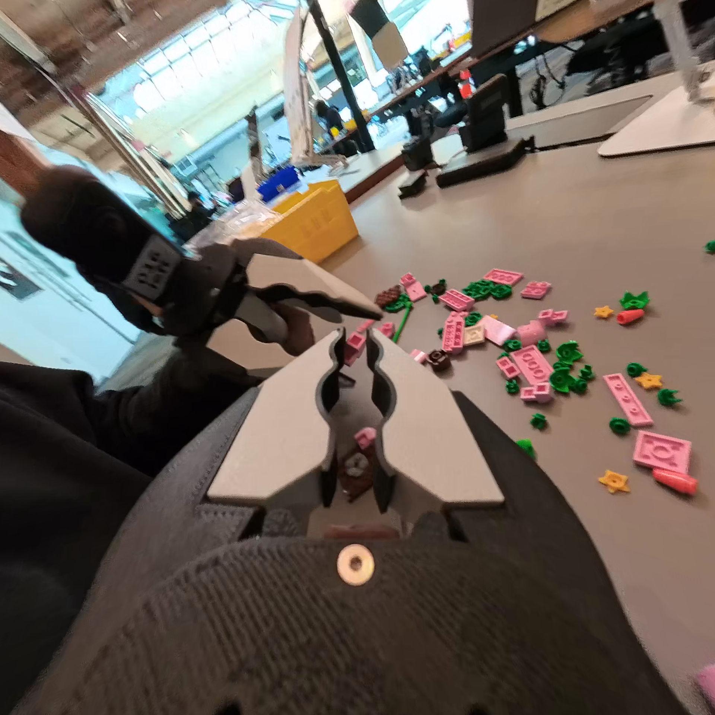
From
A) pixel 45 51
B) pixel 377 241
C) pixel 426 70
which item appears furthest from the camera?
pixel 45 51

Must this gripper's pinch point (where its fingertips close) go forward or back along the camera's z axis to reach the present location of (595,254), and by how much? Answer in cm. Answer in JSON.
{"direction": "forward", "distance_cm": 8.8}

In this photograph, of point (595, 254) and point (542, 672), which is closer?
point (542, 672)

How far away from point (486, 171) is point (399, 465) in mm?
544

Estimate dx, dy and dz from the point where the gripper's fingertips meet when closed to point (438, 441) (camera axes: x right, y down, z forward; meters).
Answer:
(0.021, 0.036, -0.076)

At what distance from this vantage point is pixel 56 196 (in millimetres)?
142

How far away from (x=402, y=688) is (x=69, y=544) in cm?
27.6

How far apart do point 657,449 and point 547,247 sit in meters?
0.21

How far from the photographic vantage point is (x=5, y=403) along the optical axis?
24.0cm

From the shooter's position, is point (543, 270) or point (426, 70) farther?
point (426, 70)

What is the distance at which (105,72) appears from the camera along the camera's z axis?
4376 millimetres

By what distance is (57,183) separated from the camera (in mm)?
143

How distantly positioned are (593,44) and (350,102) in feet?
3.83

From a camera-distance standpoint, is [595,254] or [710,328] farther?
[595,254]

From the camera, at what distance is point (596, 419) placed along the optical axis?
15.7 cm

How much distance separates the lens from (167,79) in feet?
15.84

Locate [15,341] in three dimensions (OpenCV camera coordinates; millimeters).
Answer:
(-3433, -159, 3010)

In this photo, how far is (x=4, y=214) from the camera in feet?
12.75

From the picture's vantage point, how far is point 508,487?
0.218ft

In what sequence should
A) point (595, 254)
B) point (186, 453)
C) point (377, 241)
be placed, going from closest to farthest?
1. point (186, 453)
2. point (595, 254)
3. point (377, 241)

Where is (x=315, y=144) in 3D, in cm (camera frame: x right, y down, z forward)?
(-63.9, -325.2, 457.6)

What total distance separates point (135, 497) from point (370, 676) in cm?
30.6

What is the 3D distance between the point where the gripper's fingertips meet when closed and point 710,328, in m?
0.19

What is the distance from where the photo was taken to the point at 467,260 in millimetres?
326

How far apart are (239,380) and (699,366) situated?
0.802ft

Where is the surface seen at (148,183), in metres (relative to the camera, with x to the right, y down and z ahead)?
(-3.476, -2.882, 4.977)

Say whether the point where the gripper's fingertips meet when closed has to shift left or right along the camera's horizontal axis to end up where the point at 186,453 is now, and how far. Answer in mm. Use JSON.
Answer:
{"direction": "left", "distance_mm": 42}
